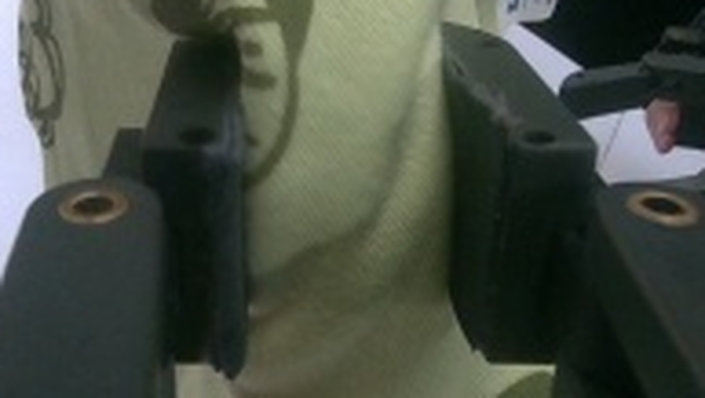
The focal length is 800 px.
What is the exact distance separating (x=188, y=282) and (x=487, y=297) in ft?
0.110

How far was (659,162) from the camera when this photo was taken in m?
0.527

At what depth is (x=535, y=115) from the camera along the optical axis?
89 mm

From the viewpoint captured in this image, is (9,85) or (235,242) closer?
(235,242)

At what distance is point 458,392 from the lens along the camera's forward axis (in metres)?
0.112

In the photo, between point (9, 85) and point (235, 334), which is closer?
point (235, 334)

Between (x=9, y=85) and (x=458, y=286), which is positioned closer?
(x=458, y=286)

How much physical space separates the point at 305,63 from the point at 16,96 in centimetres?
28.5

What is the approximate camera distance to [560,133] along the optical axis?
0.086 m

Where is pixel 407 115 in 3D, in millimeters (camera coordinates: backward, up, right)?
(-100, 11, 7)

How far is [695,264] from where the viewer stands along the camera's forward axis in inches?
2.83

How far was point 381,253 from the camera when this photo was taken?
0.099 meters

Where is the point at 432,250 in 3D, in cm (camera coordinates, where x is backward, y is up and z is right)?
(-10.2, -0.6, 1.0)

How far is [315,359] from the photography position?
103mm

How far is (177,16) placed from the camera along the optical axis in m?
0.098

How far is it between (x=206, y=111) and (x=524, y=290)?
0.132 ft

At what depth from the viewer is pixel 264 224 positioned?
9.5 centimetres

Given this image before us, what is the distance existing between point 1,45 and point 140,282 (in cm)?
32.9

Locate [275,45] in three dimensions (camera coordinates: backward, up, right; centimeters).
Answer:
(-9.3, 1.8, -0.9)
